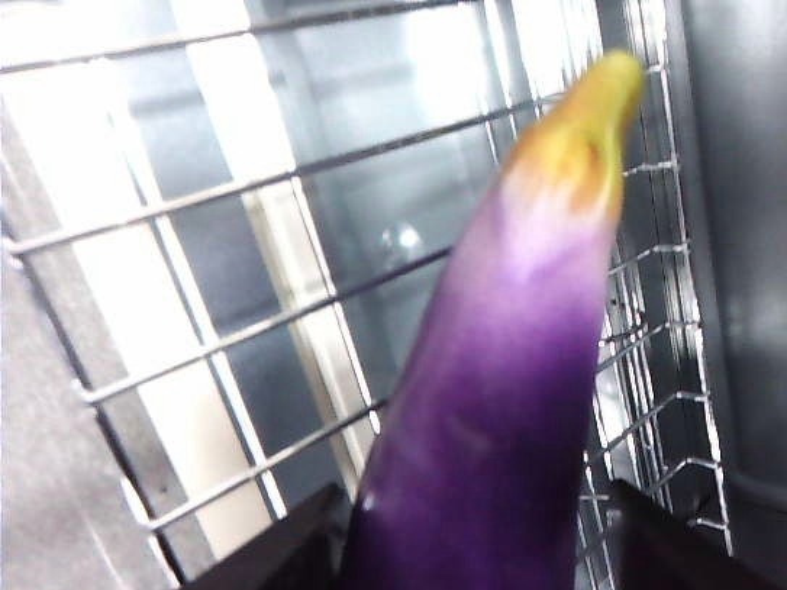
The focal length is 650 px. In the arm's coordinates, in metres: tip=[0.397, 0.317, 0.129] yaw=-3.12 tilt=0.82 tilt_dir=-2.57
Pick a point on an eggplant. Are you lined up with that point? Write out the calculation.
Eggplant: pixel (493, 435)
Where the gripper would land if lowered vertically: (480, 502)
Error right in the image ≈ -0.011 m
Error up in the image ≈ 0.014 m
Image right, in the arm's axes = (cos(yaw), sin(yaw)) = (cos(-3.12), sin(-3.12)) = (-1.000, -0.022)
Image up, in the arm's axes = (-sin(yaw), cos(yaw)) = (0.022, -1.000)
Move = error right × image right + error up × image up = -0.011 × (-1.000, -0.022) + 0.014 × (0.022, -1.000) = (0.011, -0.014) m
New position = tip + move = (0.397, 0.317) + (0.011, -0.014) = (0.408, 0.303) m
Length of the move = √(0.011² + (-0.014)²) = 0.018 m
Lined up (within 0.02 m)? 0.018 < 0.02, so yes
